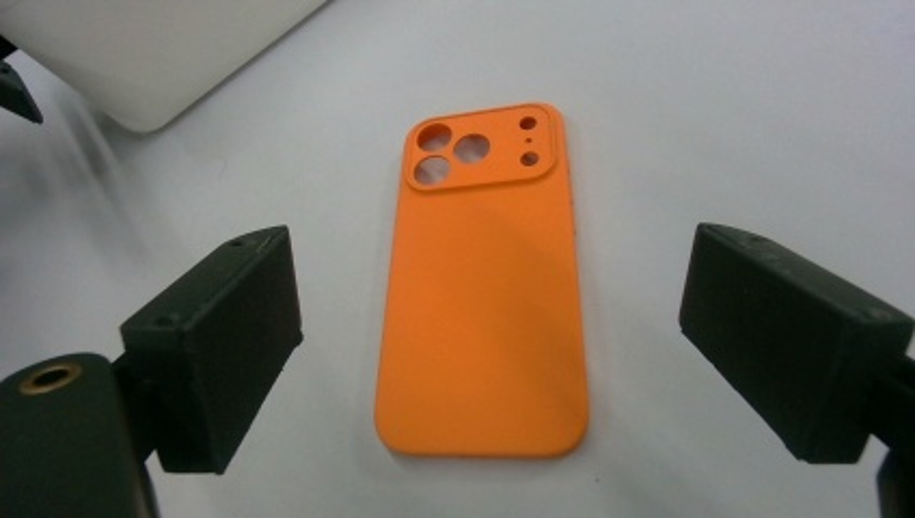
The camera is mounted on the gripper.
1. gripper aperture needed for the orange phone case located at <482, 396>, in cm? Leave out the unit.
7.3
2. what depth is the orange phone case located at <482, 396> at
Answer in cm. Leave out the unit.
16.0
